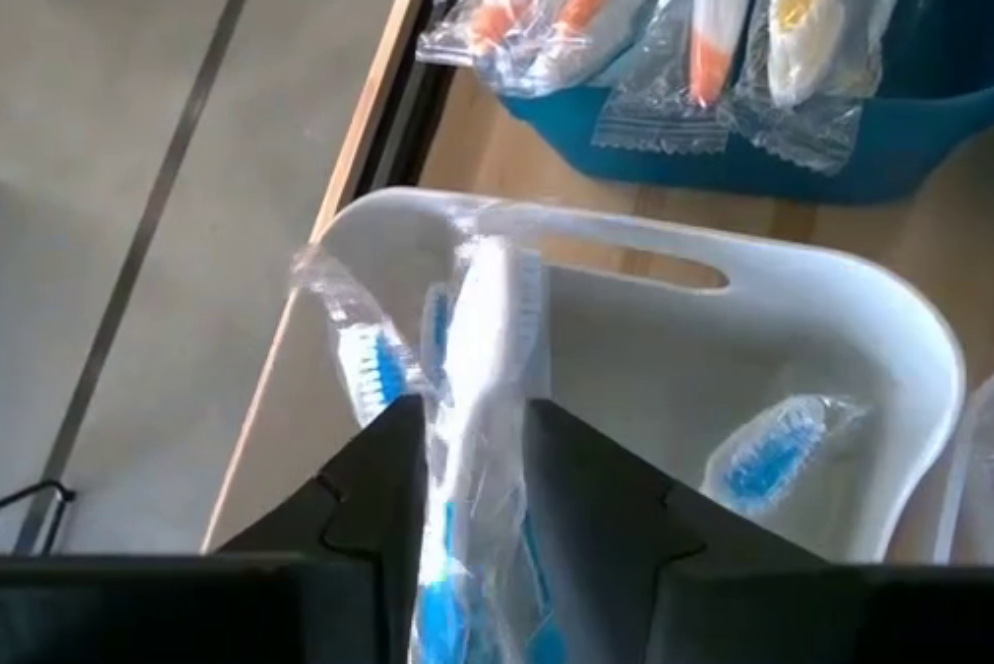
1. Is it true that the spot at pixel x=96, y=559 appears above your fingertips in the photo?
No.
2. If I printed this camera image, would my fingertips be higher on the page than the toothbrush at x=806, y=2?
No.
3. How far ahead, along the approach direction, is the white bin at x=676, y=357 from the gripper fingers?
7.0 cm.
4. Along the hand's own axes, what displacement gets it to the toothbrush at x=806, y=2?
Right 6.7 cm, then up 7.3 cm, then forward 4.5 cm.
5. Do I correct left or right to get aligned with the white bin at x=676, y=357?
Right.
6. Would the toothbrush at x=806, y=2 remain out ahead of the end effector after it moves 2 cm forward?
Yes.
